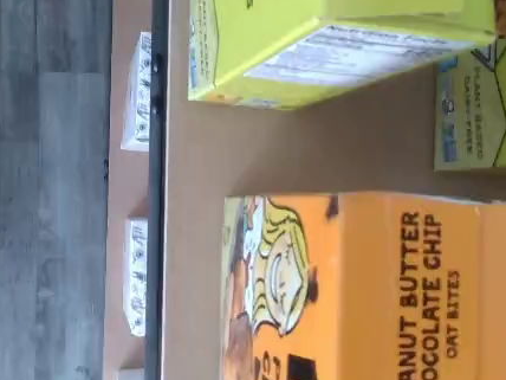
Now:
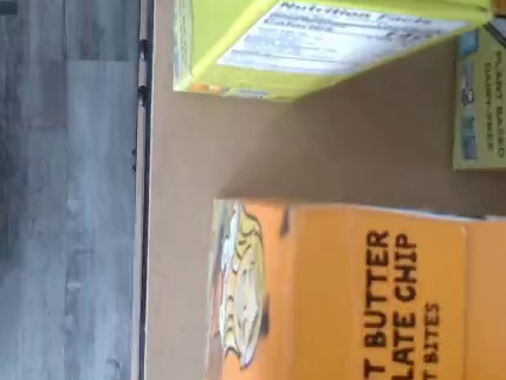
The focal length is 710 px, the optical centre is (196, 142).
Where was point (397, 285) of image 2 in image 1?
[426, 256]
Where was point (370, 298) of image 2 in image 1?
[404, 267]
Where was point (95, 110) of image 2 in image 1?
[66, 121]
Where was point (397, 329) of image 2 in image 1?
[426, 292]
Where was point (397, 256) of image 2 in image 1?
[426, 232]
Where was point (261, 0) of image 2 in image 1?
[311, 23]
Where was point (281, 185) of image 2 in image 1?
[285, 185]
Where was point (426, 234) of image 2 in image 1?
[448, 215]
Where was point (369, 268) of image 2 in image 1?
[403, 242]
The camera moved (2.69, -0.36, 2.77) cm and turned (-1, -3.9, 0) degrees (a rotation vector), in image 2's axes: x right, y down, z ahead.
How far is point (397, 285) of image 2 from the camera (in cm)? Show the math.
Same point in image 1: (426, 256)
Lens distortion: small
Corrected for the turn = (426, 256) rotated by (1, 3.9, 0) degrees = (480, 246)
Parallax in x = 480 - 397 = 83 px
Pixels from centre = 480 - 196 = 284 px
Depth = (focal length × move right - pixels from centre × move ahead) / parallax = (710 × 2.69 - 284 × 2.77) / 83 = (1909.9 - 786.68) / 83 = 1123.22 / 83 = 13.5 cm
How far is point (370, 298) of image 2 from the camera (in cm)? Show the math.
Same point in image 1: (404, 267)
Lens distortion: small
Corrected for the turn = (404, 267) rotated by (1, 3.9, 0) degrees = (457, 257)
Parallax in x = 457 - 370 = 87 px
Pixels from centre = 457 - 196 = 261 px
Depth = (focal length × move right - pixels from centre × move ahead) / parallax = (710 × 2.69 - 261 × 2.77) / 87 = (1909.9 - 722.97) / 87 = 1186.93 / 87 = 13.6 cm
